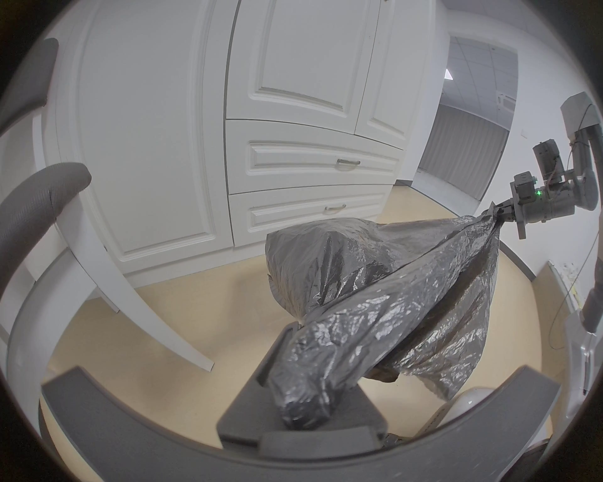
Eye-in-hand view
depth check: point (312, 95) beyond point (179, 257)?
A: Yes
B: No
B
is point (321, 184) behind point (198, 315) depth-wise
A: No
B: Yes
B
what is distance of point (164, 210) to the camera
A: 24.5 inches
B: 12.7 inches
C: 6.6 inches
B
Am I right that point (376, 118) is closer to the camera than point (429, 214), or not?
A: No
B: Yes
B
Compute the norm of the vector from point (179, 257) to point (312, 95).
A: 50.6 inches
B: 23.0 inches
B
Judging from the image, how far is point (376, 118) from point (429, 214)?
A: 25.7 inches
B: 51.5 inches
B
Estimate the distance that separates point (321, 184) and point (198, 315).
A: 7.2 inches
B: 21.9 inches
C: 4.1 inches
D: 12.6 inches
B
